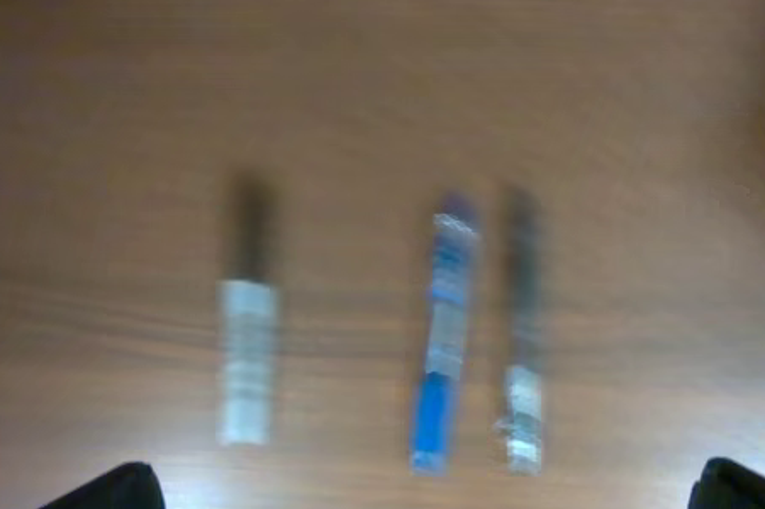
Which border of the image, right or left, is nearer to the grey pen at (521,426)?
Answer: right
Should a rope on the grey pen at (521,426) be pulled rightwards to centre it in the frame?
Answer: no
